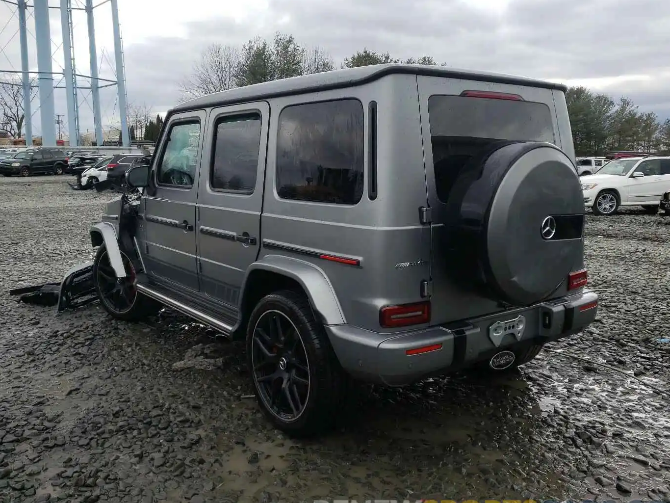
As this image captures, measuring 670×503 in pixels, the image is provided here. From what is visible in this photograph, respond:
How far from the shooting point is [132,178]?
4.72 metres

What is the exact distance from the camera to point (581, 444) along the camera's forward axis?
10.8 feet

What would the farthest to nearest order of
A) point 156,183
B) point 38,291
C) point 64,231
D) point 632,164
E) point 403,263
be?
point 632,164 > point 64,231 > point 38,291 > point 156,183 > point 403,263

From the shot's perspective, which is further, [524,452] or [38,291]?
[38,291]

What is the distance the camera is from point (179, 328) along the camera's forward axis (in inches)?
212

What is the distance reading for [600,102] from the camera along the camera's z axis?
160 feet

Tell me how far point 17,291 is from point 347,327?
528cm

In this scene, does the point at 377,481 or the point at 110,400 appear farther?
the point at 110,400

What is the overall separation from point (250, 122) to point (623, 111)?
57.7m

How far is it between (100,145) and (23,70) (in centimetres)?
799

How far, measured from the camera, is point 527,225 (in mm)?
2863

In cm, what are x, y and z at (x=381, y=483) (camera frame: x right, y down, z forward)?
(24, 121, 292)

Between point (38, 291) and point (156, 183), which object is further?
point (38, 291)

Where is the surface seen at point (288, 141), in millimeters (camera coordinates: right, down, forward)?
(-286, -676, 3415)

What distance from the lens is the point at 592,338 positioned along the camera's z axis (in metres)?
5.15

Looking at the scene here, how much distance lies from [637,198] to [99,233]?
567 inches

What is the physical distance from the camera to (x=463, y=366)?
307cm

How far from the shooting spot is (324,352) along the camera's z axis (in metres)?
3.06

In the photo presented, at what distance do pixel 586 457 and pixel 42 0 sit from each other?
4733 centimetres

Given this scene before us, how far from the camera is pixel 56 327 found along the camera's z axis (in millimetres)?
5483

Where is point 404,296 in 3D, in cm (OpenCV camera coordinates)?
(36, 23, 287)

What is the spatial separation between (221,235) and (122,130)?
44926mm

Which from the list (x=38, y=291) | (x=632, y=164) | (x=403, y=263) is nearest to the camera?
(x=403, y=263)
